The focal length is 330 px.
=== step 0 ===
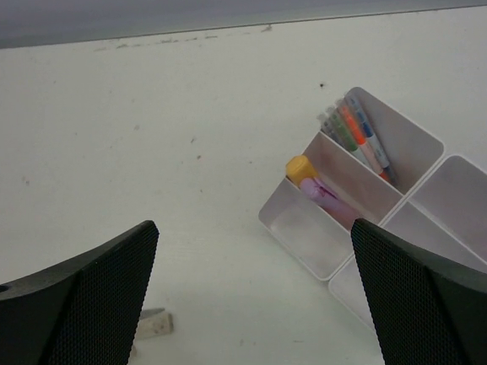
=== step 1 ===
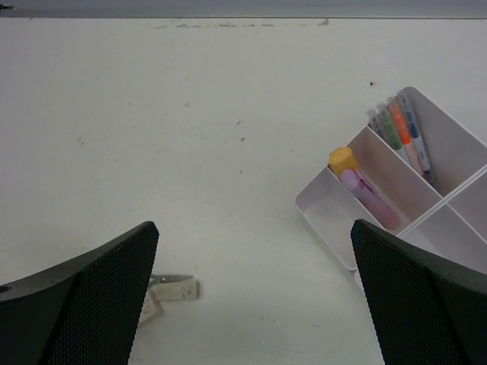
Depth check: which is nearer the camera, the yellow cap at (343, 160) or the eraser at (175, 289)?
yellow cap
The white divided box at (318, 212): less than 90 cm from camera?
Yes
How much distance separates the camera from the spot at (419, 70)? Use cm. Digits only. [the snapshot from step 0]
41.5
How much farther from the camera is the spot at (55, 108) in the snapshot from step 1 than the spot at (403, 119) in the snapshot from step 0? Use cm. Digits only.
29.6
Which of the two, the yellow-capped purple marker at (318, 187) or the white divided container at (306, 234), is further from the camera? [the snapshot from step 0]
white divided container
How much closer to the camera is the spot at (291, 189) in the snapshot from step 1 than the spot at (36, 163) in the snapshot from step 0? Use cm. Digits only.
7.4
